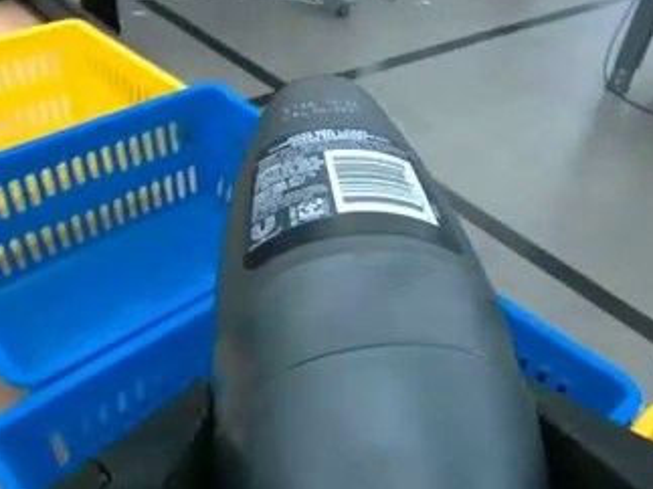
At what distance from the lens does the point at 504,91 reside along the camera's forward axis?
2449mm

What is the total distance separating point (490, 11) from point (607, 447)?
129.54 inches

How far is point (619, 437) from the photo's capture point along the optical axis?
0.080 metres

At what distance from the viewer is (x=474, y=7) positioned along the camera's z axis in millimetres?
3111

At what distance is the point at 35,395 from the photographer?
0.170m

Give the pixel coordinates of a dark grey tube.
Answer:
(350,308)

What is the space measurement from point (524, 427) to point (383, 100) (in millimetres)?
2306

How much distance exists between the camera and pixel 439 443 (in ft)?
0.229

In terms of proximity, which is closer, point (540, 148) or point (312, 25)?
point (540, 148)

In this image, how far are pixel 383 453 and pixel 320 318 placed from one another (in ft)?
0.062

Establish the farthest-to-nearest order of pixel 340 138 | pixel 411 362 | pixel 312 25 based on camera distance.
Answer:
pixel 312 25 → pixel 340 138 → pixel 411 362

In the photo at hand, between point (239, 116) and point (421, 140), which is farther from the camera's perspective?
point (421, 140)

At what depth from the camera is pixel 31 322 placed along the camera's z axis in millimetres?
261

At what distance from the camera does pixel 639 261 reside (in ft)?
5.641

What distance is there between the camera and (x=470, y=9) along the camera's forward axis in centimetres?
310.6

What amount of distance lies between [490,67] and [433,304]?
2680mm

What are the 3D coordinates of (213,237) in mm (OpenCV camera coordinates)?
(-53, -3, 306)

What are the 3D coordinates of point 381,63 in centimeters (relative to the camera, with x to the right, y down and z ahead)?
(20.4, -68.5, 256.2)
